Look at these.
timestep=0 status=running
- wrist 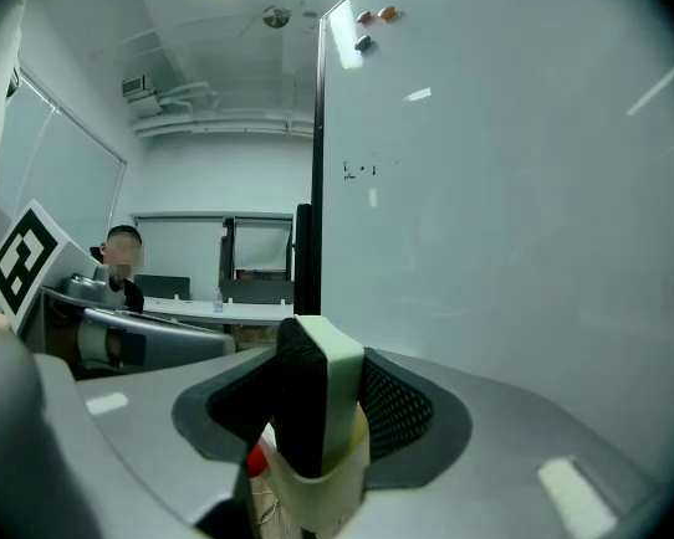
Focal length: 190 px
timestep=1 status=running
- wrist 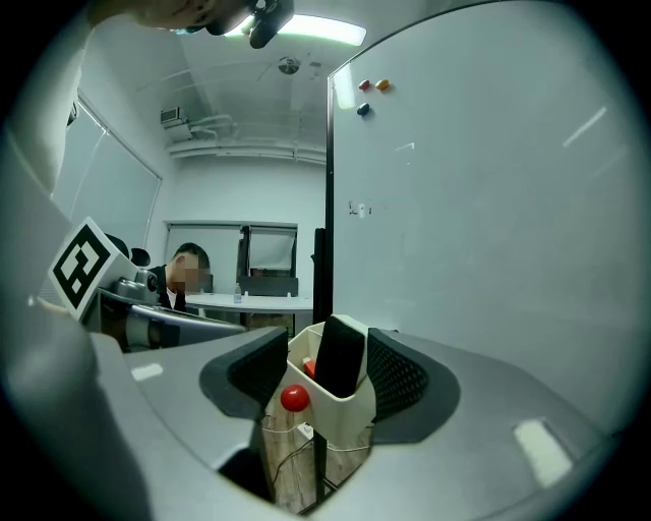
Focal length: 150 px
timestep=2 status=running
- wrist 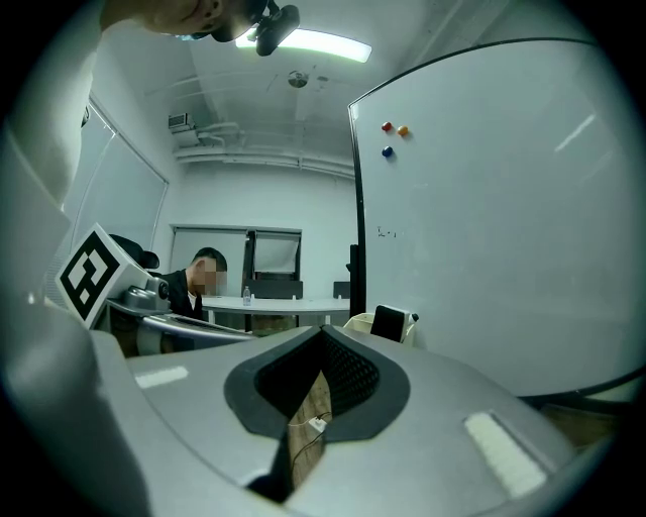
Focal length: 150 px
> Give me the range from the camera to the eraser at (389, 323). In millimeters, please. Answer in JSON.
{"answer_mm": 217}
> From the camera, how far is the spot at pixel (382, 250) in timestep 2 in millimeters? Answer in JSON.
{"answer_mm": 332}
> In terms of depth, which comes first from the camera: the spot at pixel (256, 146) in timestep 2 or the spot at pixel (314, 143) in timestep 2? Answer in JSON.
{"answer": "spot at pixel (256, 146) in timestep 2"}
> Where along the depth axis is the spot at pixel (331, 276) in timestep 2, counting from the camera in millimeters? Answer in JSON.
{"answer_mm": 2300}
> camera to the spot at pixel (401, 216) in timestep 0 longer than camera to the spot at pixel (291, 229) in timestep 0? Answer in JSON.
{"answer": false}
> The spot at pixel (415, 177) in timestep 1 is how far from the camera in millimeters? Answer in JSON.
{"answer_mm": 169}
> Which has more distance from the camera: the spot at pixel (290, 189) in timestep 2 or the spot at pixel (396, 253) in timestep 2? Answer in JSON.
{"answer": "spot at pixel (290, 189) in timestep 2"}
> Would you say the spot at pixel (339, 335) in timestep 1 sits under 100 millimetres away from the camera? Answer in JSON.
{"answer": false}
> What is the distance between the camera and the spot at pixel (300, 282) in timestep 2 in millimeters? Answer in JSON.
{"answer_mm": 2049}
